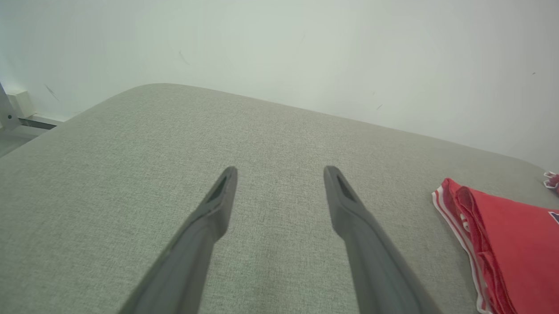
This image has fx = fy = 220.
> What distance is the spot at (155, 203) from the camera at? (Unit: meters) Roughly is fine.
0.21 meters
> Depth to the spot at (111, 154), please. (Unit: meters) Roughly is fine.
0.26 meters
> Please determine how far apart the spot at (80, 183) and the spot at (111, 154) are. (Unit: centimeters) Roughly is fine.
5 centimeters
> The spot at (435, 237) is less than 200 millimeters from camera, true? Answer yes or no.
no
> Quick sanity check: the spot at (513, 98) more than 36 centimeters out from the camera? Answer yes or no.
yes
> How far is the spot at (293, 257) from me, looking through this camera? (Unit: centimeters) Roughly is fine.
19 centimeters
